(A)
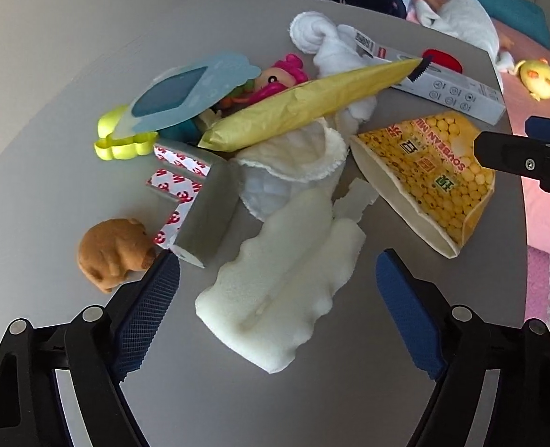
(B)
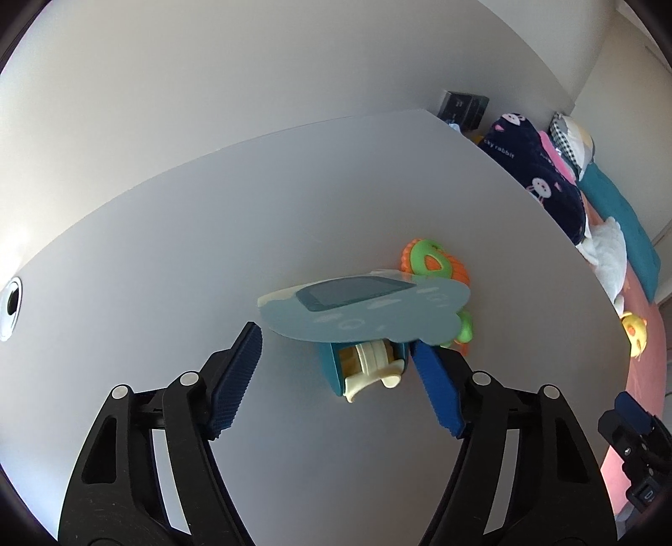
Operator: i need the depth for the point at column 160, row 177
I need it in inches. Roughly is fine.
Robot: 7
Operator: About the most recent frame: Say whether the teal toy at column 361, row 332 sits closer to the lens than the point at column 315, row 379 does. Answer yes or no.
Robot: yes
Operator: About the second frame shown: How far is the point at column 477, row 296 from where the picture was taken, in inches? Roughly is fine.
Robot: 7
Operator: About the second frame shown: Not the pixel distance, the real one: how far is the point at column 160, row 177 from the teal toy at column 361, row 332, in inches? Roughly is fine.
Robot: 8
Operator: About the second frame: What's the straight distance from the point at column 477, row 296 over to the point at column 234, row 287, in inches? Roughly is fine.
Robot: 6
